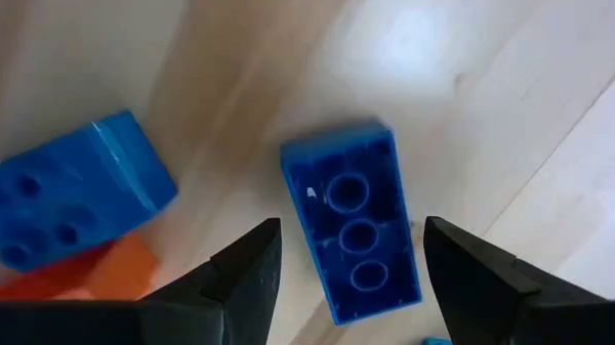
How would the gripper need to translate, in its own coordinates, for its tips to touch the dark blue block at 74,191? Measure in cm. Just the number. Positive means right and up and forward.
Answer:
-8, 2, -1
